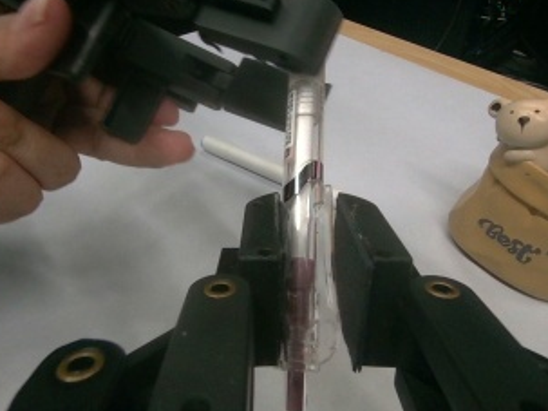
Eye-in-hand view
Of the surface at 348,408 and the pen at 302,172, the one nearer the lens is the pen at 302,172.
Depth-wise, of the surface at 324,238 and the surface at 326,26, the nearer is the surface at 324,238.
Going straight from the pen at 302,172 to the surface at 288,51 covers 4 centimetres.
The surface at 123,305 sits 22 centimetres from the camera.
